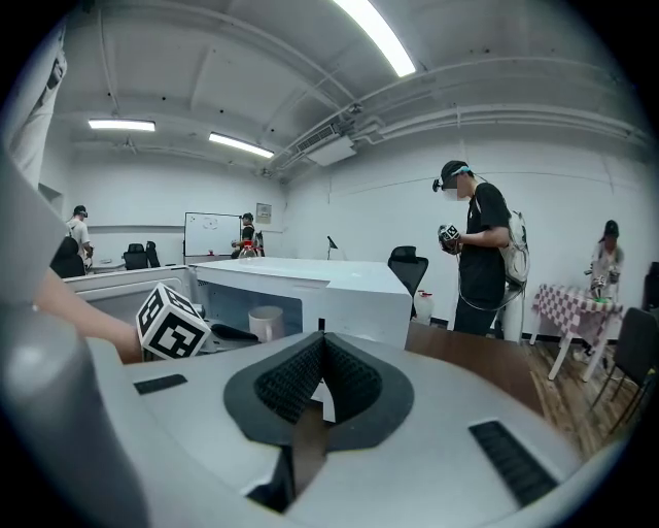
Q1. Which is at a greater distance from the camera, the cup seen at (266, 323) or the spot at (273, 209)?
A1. spot at (273, 209)

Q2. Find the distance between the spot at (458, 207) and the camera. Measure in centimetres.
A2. 174.8

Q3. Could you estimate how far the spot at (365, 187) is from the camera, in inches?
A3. 109.4

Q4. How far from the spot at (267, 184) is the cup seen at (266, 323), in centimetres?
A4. 471.0

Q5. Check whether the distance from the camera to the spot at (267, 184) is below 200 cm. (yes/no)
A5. No.

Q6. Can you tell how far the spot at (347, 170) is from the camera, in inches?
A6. 119.6

